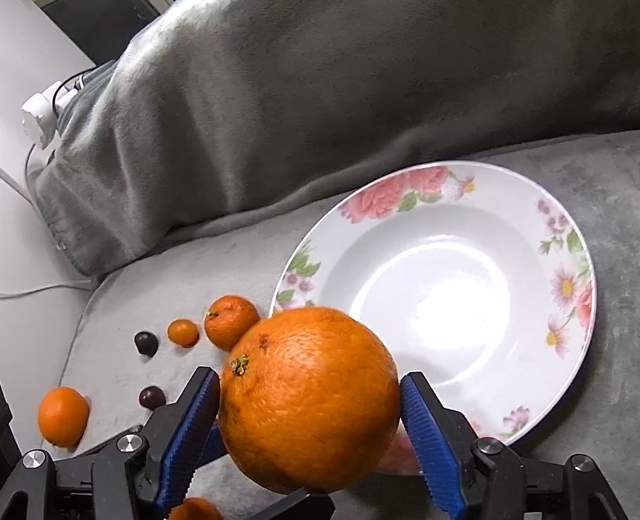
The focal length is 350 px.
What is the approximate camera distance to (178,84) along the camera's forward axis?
0.789ft

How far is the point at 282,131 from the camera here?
0.26 m

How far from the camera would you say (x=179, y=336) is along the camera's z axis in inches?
10.86

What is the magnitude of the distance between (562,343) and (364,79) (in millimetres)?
201

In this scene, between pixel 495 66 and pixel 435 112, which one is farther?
pixel 435 112

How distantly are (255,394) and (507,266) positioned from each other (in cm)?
14.6

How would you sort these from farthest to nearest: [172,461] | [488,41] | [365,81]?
[365,81] > [488,41] > [172,461]

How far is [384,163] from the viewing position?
0.28 meters

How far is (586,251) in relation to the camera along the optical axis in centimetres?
12.8

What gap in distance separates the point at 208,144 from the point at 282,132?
78 millimetres

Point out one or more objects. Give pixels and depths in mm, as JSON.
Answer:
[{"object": "big round orange-skinned citrus fruit", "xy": [308, 399], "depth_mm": 93}]

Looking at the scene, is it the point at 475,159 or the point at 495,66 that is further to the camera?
the point at 475,159

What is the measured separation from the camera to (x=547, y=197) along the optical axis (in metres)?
0.15

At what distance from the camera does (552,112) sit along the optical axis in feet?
0.65

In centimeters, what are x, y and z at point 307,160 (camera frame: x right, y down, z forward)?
(-1.1, -8.5, 28.9)

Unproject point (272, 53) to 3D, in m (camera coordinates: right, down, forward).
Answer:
(-0.030, -0.142, 0.205)

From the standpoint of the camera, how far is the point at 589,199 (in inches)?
6.58

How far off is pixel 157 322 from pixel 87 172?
0.19 meters
